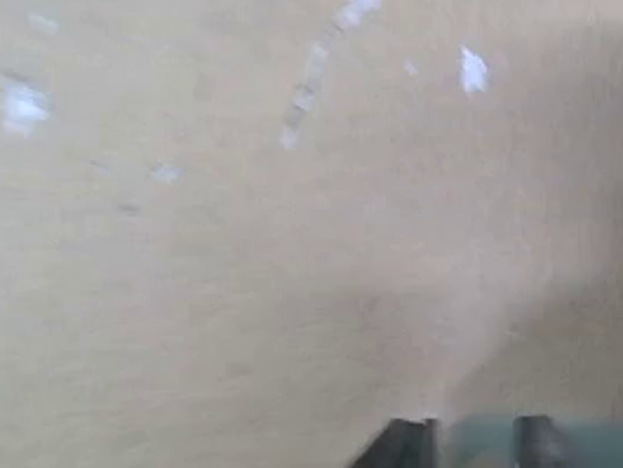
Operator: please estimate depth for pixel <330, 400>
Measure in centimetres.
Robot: 16.7 centimetres
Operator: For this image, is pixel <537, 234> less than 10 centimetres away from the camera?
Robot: no
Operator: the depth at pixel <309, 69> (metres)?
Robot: 0.165 metres
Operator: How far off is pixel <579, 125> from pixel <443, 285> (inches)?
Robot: 1.4 inches
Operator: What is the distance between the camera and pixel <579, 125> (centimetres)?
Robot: 17.1 centimetres
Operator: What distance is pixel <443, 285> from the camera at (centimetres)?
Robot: 16.9 centimetres
